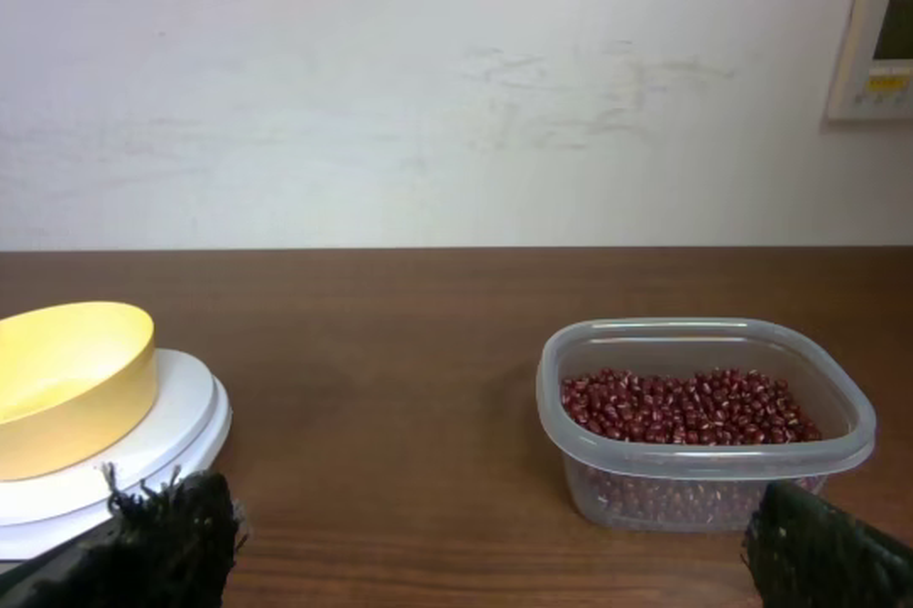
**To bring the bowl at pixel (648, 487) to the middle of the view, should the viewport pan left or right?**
Right

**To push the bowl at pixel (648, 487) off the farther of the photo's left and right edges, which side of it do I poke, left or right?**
Right

